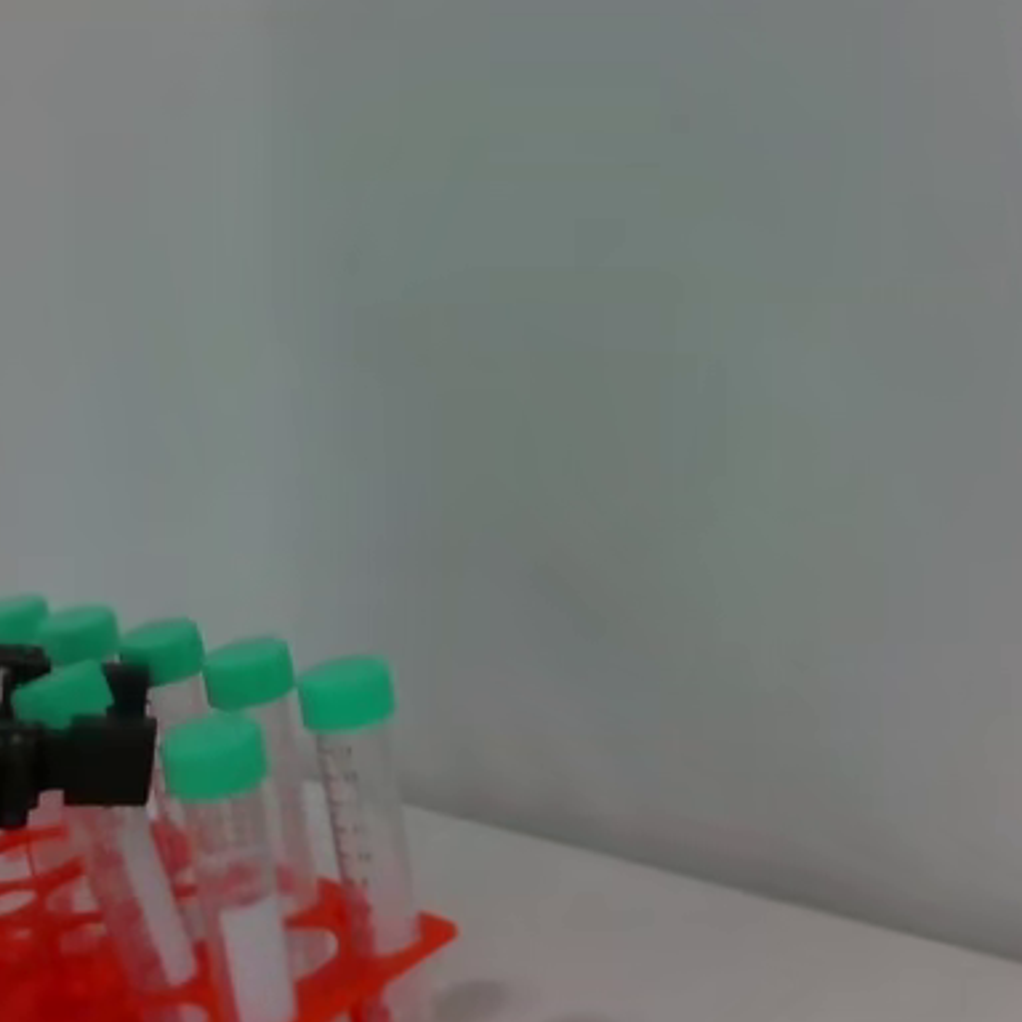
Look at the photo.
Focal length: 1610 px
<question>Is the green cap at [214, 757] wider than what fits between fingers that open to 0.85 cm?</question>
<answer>Yes.</answer>
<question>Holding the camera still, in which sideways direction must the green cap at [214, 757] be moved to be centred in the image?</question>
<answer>Right.</answer>
